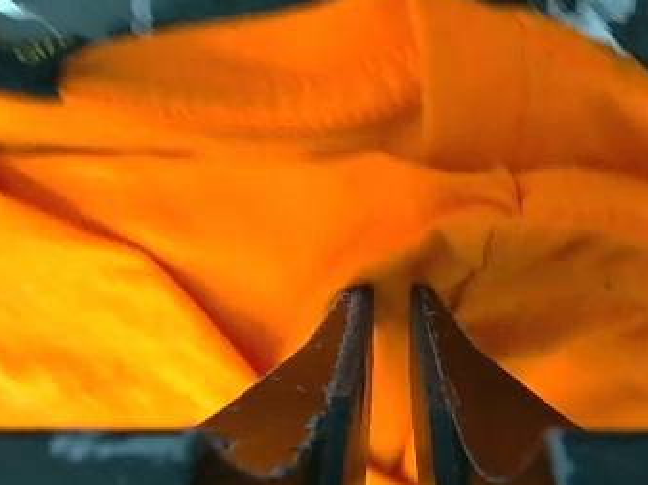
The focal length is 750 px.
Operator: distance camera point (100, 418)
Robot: Close to 6.6 inches.
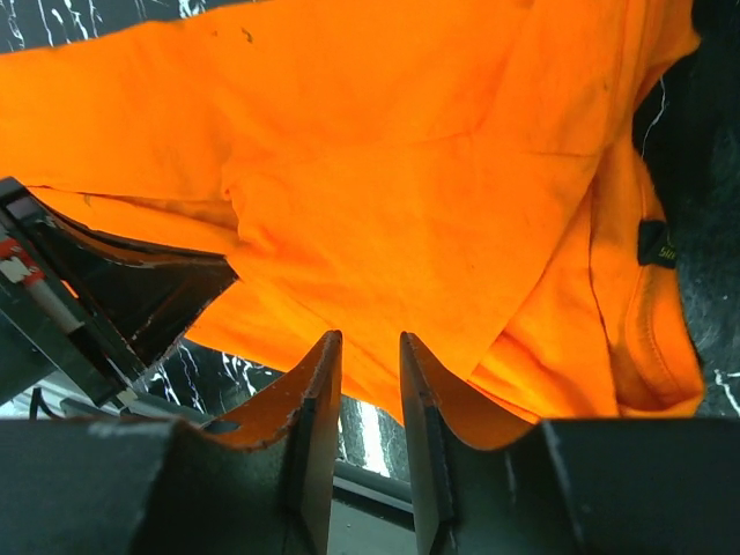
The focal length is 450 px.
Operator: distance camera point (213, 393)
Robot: Close to 15.3 inches.
